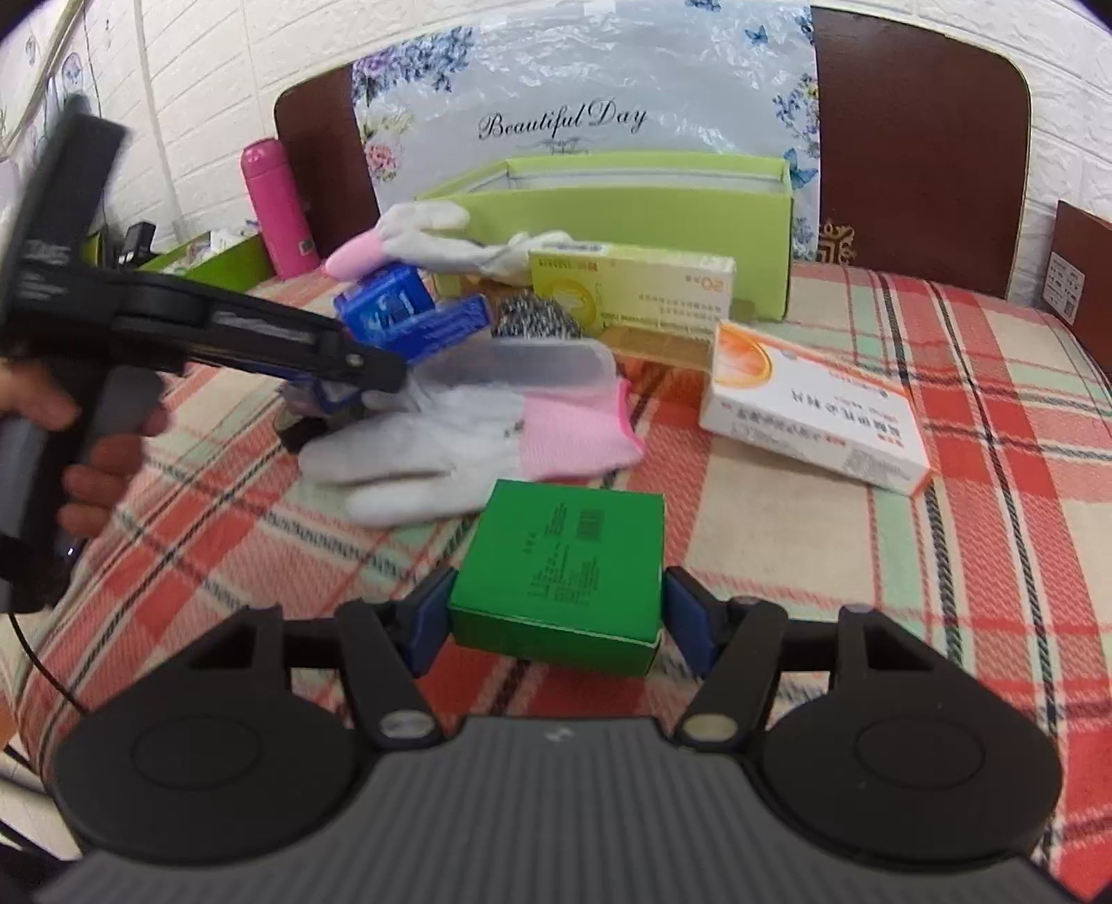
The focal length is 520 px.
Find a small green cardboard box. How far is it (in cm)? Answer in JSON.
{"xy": [567, 564], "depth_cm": 12.6}
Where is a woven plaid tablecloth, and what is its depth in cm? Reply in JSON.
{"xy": [939, 557], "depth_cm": 16.9}
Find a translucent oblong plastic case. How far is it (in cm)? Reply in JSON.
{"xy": [515, 366], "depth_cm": 27.0}
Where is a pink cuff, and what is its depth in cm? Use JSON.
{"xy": [571, 437], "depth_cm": 24.6}
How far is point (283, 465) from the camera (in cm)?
27.0
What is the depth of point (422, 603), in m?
0.104
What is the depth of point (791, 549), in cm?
18.7
